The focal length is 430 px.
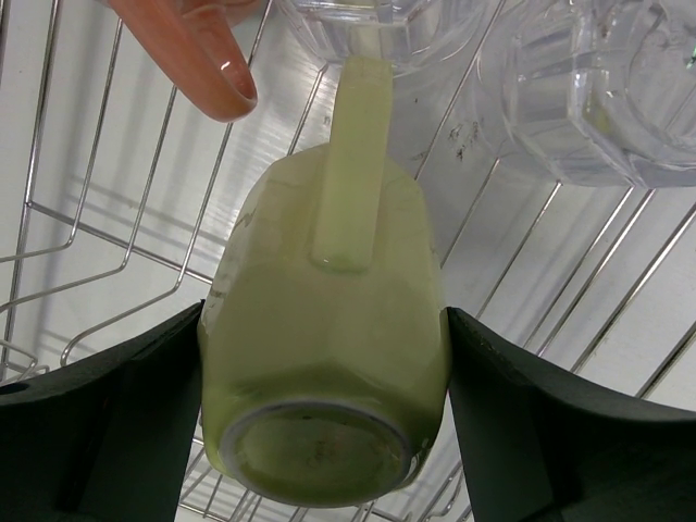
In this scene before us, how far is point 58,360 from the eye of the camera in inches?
11.25

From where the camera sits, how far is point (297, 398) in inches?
3.59

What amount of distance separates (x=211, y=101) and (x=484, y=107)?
5.32 inches

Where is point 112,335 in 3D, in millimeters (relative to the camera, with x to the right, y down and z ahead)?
(-152, 47, 275)

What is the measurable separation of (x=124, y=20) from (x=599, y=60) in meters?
0.122

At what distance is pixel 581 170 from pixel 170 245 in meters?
0.214

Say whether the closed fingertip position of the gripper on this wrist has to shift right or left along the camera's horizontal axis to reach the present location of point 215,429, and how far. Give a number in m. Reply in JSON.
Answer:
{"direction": "left", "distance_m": 0.024}

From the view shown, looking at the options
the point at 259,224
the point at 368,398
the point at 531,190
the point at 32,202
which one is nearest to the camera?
the point at 368,398

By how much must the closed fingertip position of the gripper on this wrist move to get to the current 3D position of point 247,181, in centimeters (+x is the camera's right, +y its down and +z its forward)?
(-4.8, -6.3, 8.4)

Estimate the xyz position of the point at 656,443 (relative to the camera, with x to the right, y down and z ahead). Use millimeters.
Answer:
(34, 20, 46)

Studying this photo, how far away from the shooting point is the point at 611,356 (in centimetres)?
25.1

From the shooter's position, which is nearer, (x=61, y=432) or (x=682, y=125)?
(x=61, y=432)

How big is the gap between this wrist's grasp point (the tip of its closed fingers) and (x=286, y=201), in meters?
0.045

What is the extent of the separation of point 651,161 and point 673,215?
0.147 meters

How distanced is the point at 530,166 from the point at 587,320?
0.321ft

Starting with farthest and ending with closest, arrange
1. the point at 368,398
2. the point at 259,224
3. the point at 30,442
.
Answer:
the point at 259,224 > the point at 368,398 > the point at 30,442

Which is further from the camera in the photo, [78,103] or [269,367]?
[78,103]

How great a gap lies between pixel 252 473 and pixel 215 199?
16.6 cm

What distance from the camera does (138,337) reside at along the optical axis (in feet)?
0.363

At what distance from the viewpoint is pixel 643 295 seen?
9.33 inches

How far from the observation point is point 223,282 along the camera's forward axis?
0.371 feet

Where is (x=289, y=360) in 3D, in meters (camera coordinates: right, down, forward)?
(-0.012, 0.021, 0.093)

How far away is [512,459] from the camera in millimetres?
86

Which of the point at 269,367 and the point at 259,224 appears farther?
the point at 259,224

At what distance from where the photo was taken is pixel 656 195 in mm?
218

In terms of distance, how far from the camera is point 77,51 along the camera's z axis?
0.713ft

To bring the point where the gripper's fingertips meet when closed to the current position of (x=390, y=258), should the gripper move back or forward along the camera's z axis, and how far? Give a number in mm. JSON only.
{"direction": "back", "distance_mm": 33}
